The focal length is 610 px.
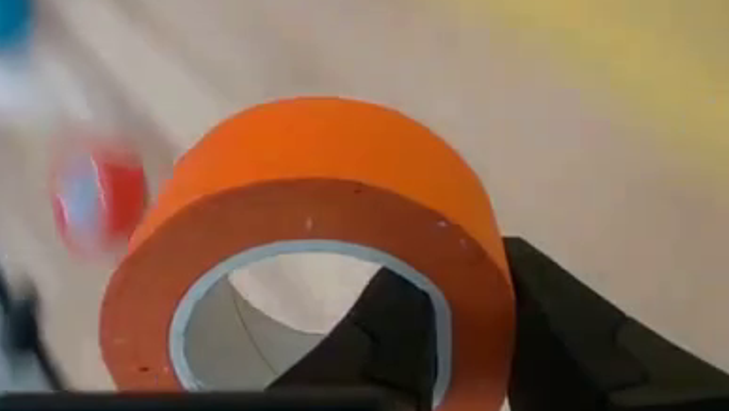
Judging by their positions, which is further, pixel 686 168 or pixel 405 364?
pixel 686 168

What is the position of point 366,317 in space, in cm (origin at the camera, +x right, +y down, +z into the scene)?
(0.0, 1.3, 7.6)

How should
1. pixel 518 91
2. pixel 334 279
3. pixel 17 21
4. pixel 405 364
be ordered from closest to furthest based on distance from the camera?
pixel 405 364 → pixel 518 91 → pixel 334 279 → pixel 17 21

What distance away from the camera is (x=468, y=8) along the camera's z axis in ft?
0.86

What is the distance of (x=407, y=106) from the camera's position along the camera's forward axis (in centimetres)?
27.9

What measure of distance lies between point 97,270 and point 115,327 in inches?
13.61

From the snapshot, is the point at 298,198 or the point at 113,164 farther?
the point at 113,164

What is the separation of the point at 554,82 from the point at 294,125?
0.588ft

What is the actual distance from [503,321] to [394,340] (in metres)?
0.02

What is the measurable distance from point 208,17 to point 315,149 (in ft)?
0.98

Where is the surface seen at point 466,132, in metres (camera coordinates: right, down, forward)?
(0.045, -0.032, 0.263)

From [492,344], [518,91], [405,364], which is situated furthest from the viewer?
[518,91]

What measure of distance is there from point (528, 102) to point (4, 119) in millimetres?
410

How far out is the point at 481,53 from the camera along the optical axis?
25.8 cm

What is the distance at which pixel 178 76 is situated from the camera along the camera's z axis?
0.37 metres

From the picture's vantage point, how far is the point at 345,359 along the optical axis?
0.07 metres

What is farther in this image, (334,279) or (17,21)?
(17,21)

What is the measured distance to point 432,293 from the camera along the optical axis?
84mm

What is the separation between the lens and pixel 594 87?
231 millimetres

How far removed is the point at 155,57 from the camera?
0.38 metres

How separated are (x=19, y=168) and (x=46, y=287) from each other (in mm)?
93

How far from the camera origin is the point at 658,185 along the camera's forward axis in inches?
8.64

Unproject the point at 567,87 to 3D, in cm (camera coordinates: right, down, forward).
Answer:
(8.2, -4.7, 23.7)
